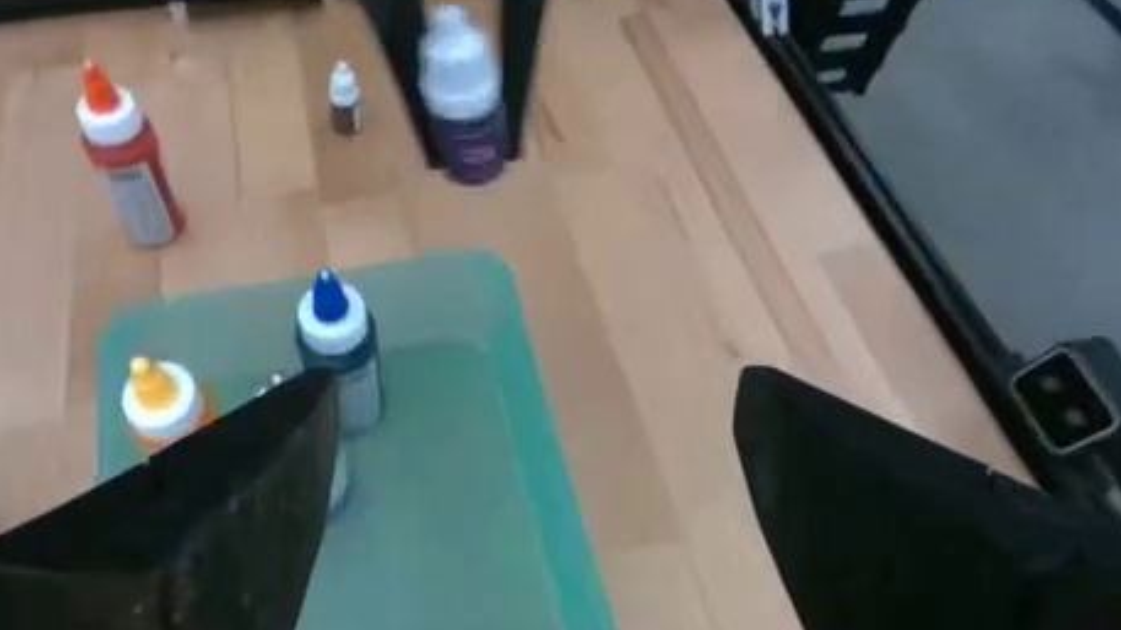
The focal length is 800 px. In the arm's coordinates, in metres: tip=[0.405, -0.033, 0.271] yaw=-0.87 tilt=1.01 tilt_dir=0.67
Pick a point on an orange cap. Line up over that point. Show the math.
Orange cap: pixel (101, 91)
Where the gripper would land: below the image
Error right in the image ≈ -0.179 m
Error up in the image ≈ 0.242 m
Image right, in the arm's axes = (cos(yaw), sin(yaw)) = (cos(-0.87), sin(-0.87)) = (0.645, -0.764)
Image up, in the arm's axes = (-sin(yaw), cos(yaw)) = (0.764, 0.645)
Move = error right × image right + error up × image up = -0.179 × (0.645, -0.764) + 0.242 × (0.764, 0.645) = (0.069, 0.293) m
Goal = tip + move = (0.405, -0.033) + (0.069, 0.293) = (0.474, 0.260) m
Length of the move = √(0.069² + 0.293²) = 0.301 m
Already lined up (within 0.02 m)? 0.301 ≥ 0.02, so no
